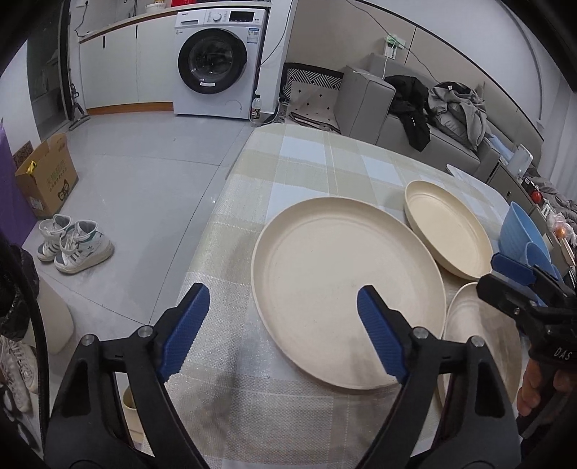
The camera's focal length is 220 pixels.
nearer of pixel (325, 366) and pixel (306, 158) ... pixel (325, 366)
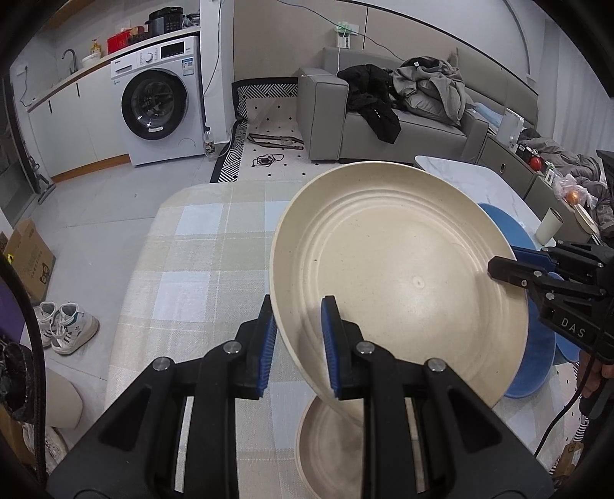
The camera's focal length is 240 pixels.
nearer of pixel (220, 147) and pixel (412, 195) ... pixel (412, 195)
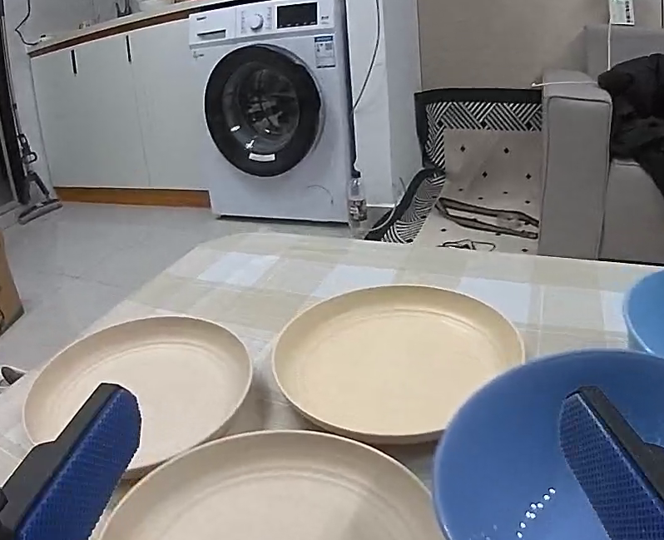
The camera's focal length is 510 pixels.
nearer of pixel (189, 69) and pixel (193, 367) ... pixel (193, 367)
